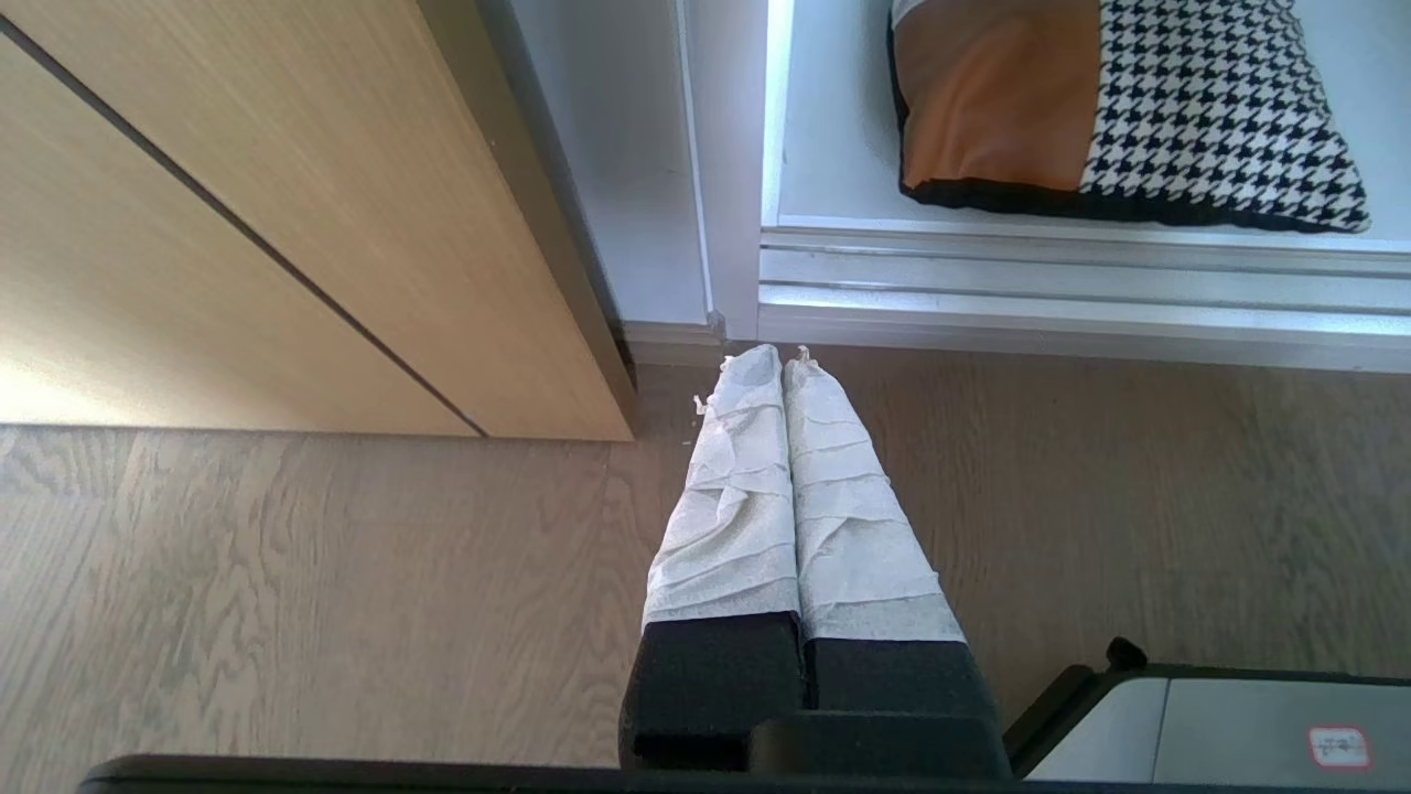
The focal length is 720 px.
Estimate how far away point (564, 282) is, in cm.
44.5
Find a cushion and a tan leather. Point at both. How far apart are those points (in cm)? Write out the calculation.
Cushion: at (1095, 108), depth ≈ 65.2 cm
Tan leather: at (997, 56), depth ≈ 65.5 cm
Difference across the image ≈ 10.1 cm
Depth difference = 65.5 - 65.2 = 0.3 cm
Total distance = √(difference across the image² + depth difference²) = √(10.1² + 0.3²) = 10.1 cm
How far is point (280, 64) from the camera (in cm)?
27.3
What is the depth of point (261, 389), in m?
0.624
